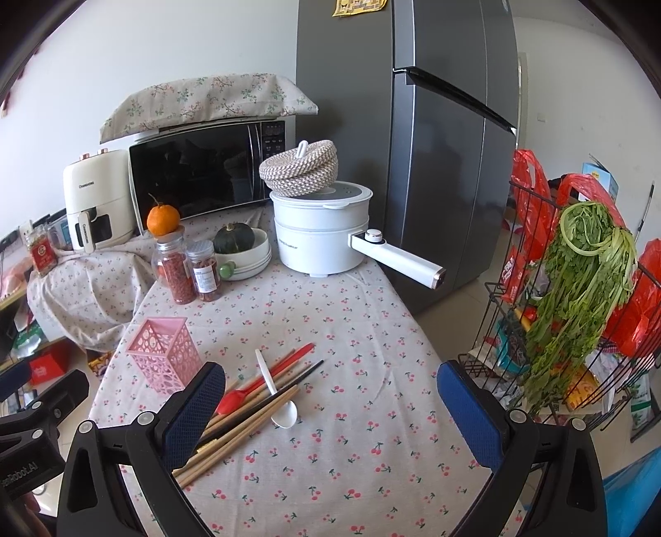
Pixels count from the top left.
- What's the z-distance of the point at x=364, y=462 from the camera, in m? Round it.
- ~0.25 meters
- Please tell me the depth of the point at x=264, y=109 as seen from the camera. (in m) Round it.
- ~0.54 meters
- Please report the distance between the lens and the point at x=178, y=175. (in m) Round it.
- ~0.53 meters
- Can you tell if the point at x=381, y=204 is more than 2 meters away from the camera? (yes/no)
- no
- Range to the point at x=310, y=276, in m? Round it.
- ~0.59 meters
